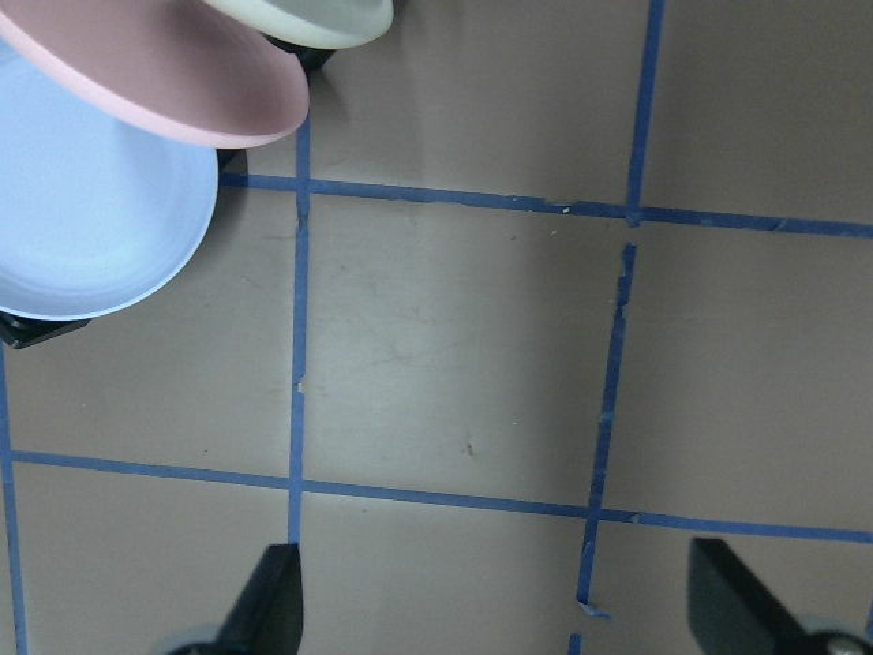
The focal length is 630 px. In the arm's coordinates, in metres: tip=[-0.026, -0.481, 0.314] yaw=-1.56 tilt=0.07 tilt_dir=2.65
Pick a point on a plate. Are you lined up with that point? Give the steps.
Plate: pixel (171, 67)
Going straight down, the gripper lands at: (474, 330)
Offset right in the picture ≈ -0.158 m
Offset up in the picture ≈ 0.167 m
Picture right, in the arm's axes = (cos(yaw), sin(yaw)) = (cos(-1.56), sin(-1.56)) = (0.011, -1.000)
Picture up, in the arm's axes = (-sin(yaw), cos(yaw)) = (1.000, 0.011)
Move = offset right × picture right + offset up × picture up = -0.158 × (0.011, -1.000) + 0.167 × (1.000, 0.011) = (0.165, 0.160) m
Target = tip + move = (-0.026, -0.481) + (0.165, 0.160) = (0.139, -0.321) m
Distance to move = √(0.165² + 0.160²) = 0.230 m
Lined up (within 0.02 m)? 0.230 ≥ 0.02, so no
